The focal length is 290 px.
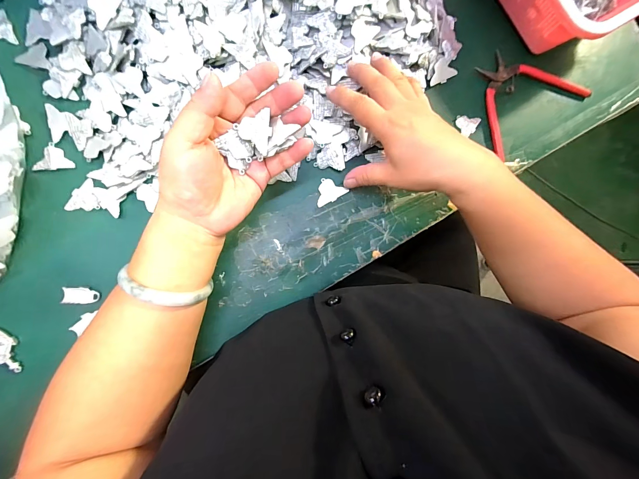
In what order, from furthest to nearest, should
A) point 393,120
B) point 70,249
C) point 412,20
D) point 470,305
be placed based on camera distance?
point 412,20
point 70,249
point 393,120
point 470,305

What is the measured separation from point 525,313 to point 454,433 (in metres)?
0.111

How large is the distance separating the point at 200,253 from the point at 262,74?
0.141 metres

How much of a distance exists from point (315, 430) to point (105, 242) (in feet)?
0.869

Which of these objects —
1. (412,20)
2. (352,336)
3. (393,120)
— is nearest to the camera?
(352,336)

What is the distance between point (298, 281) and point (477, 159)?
0.654 ft

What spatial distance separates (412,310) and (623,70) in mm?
456

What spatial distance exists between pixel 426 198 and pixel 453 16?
225 millimetres

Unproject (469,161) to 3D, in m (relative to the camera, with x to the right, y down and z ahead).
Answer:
(0.121, -0.063, 0.235)

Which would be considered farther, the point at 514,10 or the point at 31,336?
the point at 514,10

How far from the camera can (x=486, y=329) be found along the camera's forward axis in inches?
7.44

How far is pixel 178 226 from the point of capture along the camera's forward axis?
0.694 feet

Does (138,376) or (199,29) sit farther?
(199,29)

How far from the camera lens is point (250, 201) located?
0.784ft

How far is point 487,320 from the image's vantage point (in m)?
0.198

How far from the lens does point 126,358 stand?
207mm

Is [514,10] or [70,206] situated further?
[514,10]

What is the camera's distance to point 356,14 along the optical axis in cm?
28.8

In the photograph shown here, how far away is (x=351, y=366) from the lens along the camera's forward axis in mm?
176

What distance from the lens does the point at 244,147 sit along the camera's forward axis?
0.750 ft

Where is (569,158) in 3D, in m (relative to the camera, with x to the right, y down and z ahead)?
(0.985, -0.320, 1.148)

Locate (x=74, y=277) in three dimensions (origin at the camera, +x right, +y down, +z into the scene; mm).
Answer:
(-233, 37, 278)

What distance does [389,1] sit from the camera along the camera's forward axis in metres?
0.302
